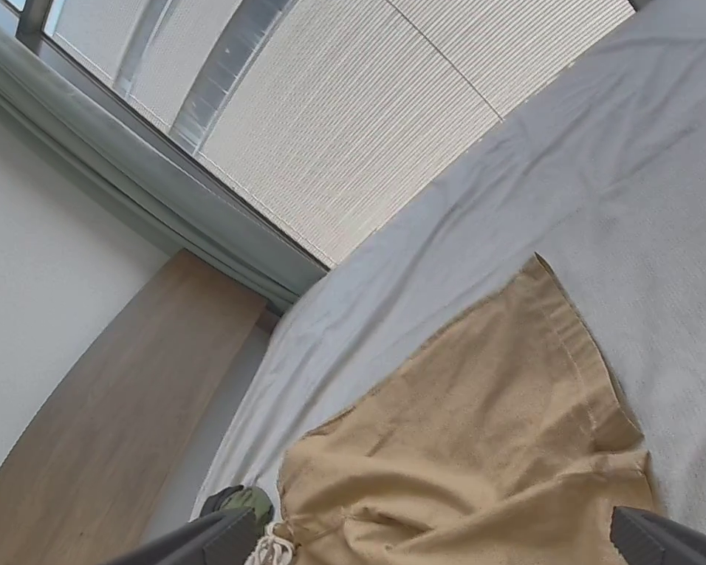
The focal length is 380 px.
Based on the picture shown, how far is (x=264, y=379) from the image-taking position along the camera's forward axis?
3.624ft

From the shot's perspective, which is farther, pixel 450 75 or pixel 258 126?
pixel 258 126

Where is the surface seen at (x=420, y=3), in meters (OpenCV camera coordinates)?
(0.151, -0.766, 0.915)

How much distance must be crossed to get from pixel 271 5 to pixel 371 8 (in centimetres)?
30.0

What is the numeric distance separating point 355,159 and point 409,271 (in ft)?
2.19

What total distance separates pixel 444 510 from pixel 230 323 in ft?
4.03

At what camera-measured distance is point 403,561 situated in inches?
8.01

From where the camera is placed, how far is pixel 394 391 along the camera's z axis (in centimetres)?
41.0

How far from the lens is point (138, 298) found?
4.039 ft

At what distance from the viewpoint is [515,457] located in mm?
234

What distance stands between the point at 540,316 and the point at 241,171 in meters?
1.24

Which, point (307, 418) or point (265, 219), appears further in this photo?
point (265, 219)

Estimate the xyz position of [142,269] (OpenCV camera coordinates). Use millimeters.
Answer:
(-765, -58, 1344)

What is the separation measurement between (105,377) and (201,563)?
46.92 inches

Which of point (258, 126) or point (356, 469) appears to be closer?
point (356, 469)

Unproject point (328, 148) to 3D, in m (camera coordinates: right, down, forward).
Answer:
(-0.085, -0.427, 1.219)

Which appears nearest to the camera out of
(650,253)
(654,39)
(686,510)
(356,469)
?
(686,510)

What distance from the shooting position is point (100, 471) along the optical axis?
0.85 metres

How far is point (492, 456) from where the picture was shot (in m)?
0.26

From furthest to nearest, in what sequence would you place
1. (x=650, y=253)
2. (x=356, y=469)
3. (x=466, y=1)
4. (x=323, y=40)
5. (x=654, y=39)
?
(x=323, y=40) > (x=466, y=1) > (x=654, y=39) > (x=356, y=469) > (x=650, y=253)

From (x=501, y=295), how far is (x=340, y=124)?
0.96 meters

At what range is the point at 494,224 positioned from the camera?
1.717 ft

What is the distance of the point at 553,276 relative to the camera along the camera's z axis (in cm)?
32.6
